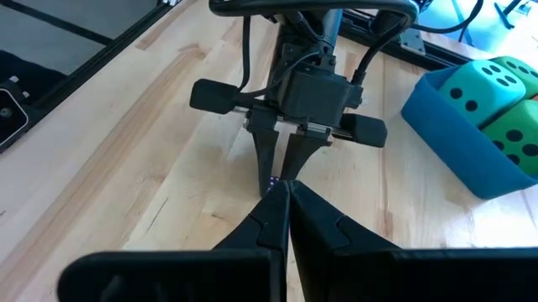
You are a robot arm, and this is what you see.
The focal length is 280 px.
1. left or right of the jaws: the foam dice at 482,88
Right
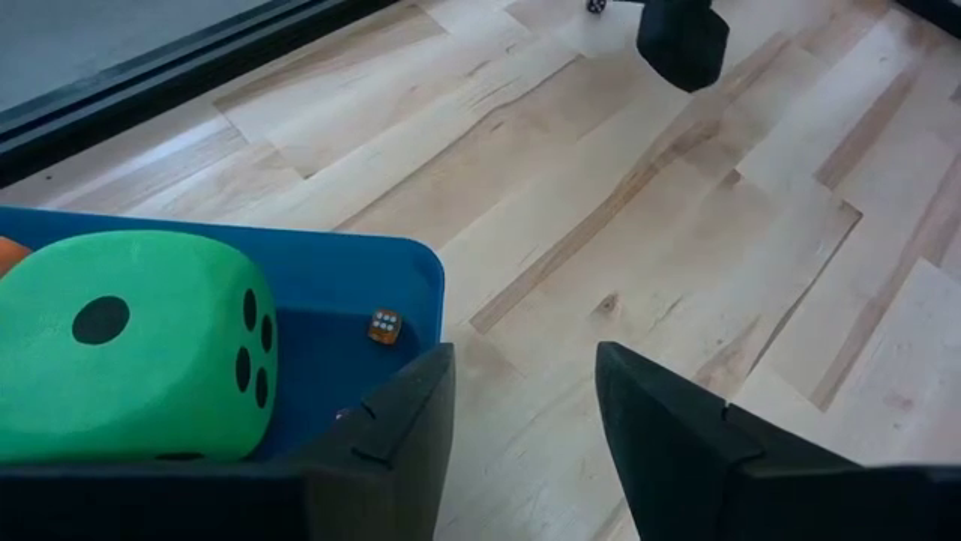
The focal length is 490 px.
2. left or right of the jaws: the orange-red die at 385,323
Left
